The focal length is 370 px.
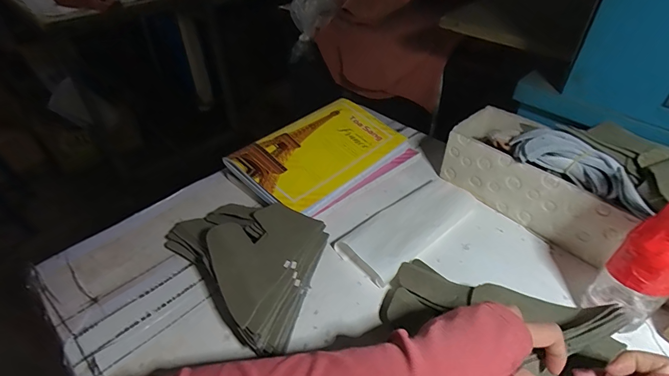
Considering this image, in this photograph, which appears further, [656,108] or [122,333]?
[656,108]

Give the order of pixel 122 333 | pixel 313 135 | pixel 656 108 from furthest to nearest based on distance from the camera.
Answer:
pixel 313 135, pixel 656 108, pixel 122 333

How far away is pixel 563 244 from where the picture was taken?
49.1 centimetres

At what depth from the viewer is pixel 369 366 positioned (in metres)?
0.268

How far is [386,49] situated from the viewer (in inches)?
38.13

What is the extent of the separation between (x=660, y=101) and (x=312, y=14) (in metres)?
0.878

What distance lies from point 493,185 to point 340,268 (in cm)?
25.1

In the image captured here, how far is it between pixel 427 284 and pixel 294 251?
6.14 inches

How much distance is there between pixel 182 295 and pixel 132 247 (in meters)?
0.117

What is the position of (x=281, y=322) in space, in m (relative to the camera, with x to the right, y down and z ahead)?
(-0.054, 0.137, 0.377)

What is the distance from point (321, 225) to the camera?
0.454 meters

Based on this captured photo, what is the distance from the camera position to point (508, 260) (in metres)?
0.479

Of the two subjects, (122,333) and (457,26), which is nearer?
(122,333)

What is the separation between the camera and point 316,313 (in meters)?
0.417

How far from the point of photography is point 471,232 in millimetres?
506

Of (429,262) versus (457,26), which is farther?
(457,26)

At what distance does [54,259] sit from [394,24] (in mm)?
893

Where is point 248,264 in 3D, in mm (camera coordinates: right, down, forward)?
(-94, 84, 402)

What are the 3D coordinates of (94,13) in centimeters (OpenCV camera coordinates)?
(-82.9, -60.5, 127.8)

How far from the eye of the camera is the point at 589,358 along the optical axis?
1.037 feet

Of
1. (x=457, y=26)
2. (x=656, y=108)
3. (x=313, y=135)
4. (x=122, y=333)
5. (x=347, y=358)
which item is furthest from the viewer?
(x=457, y=26)

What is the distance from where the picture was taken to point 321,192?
514mm

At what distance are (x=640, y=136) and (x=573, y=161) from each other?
0.089 meters
